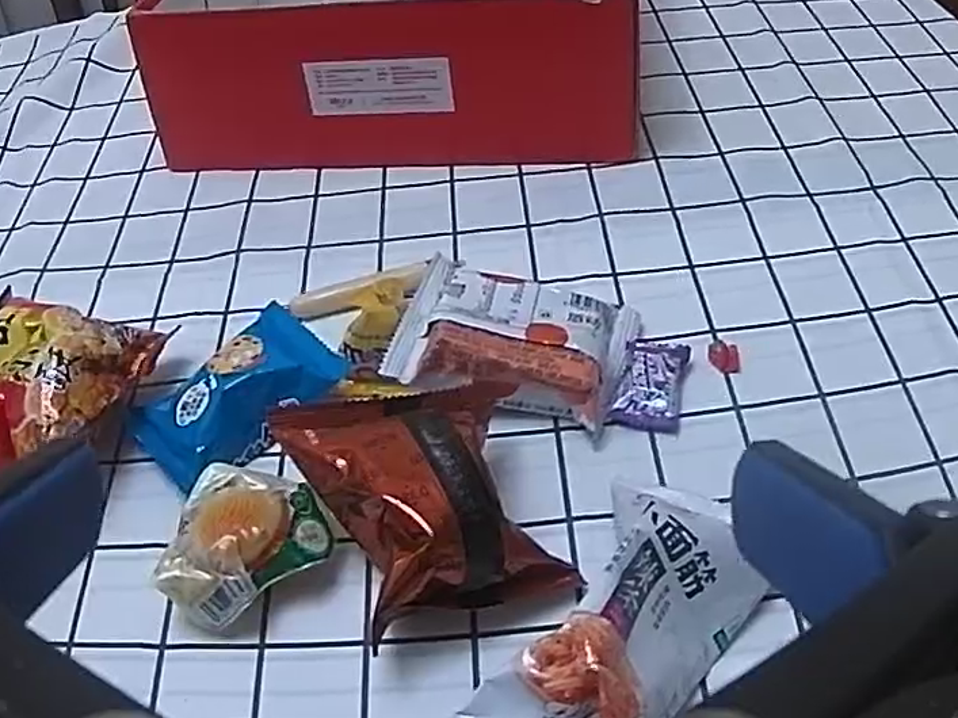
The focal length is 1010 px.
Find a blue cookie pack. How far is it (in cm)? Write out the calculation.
Position in the image: (275, 363)
Opposite edges: (157, 463), (316, 337)
Size in the image = √((316 - 157)² + (463 - 337)²) = 203 px
Actual size ≈ 8.8 cm
Depth = focal length × actual size / size in the image = 1010 × 8.8 / 203 = 43.8 cm
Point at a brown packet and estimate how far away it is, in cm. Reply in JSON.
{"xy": [403, 473], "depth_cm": 33.4}
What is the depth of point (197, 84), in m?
0.566
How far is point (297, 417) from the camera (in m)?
0.360
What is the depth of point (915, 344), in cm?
41.9
